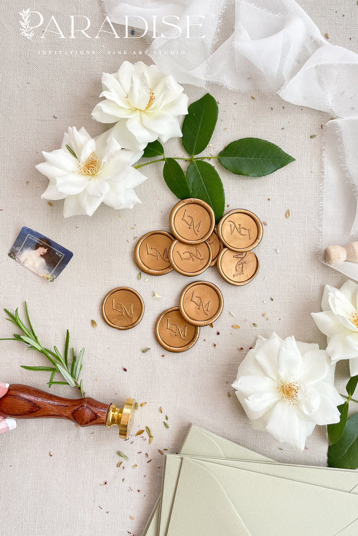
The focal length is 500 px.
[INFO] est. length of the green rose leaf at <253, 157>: 5 centimetres
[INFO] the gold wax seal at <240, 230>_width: 3 centimetres
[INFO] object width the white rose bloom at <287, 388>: 6 centimetres
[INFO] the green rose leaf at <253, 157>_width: 2 centimetres
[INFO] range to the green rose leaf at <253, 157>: 30 centimetres
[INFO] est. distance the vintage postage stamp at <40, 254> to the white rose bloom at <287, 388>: 17 centimetres
